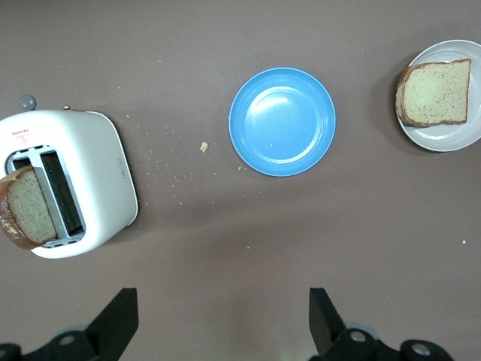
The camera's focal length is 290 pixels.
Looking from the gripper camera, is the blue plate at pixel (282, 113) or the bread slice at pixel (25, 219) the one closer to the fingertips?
bread slice
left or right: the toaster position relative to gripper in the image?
left
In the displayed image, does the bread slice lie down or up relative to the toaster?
down
